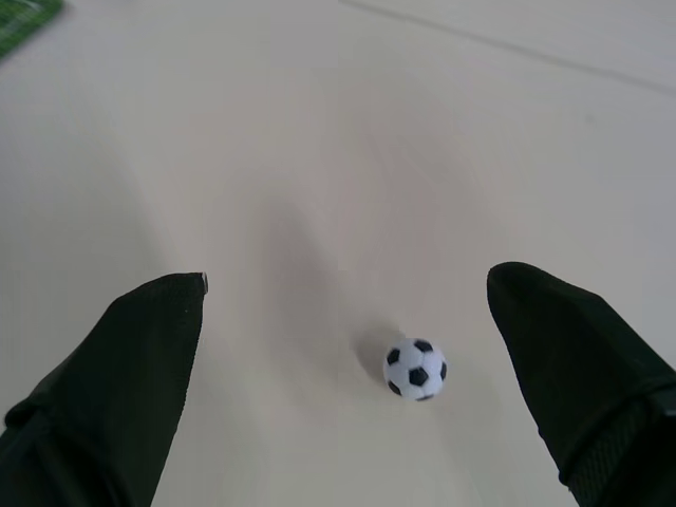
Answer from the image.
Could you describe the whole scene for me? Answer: Two dark gripper fingers reach in from the lower left and lower right over a pale, mostly bare surface. A small soccer ball sits between them, casting a soft shadow. Part of a green object peeks in at the top left corner, and a thin line runs across the upper right.
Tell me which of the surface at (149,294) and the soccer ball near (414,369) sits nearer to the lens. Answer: The surface at (149,294)
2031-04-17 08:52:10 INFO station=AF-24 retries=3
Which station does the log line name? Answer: AF-24
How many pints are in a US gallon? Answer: 8 pints
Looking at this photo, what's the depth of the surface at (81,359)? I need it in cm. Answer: About 6.3 cm
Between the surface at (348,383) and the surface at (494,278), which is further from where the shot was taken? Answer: The surface at (348,383)
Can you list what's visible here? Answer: I can see a small black and white soccer ball, two dark gripper fingers, a pale surface with a thin line across it, and a bit of something green in the top left corner.
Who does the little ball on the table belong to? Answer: The photo can't tell me who owns it.
